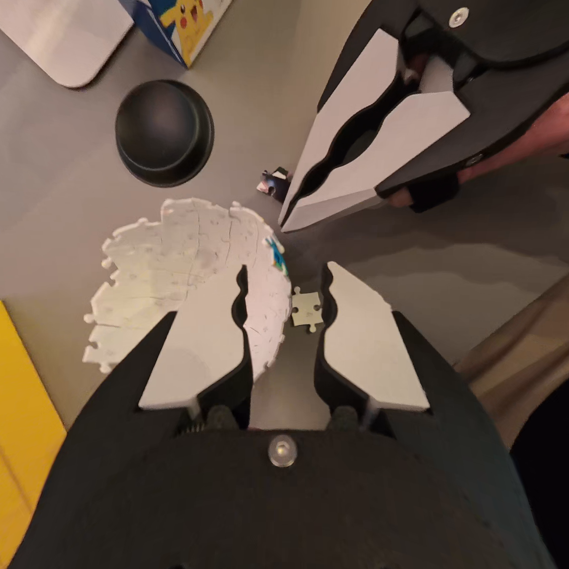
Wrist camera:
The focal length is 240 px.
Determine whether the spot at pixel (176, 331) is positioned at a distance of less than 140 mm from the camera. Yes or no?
yes

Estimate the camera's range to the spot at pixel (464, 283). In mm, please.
Estimated at 198 mm.

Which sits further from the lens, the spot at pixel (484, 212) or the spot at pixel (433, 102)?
I'd go with the spot at pixel (484, 212).

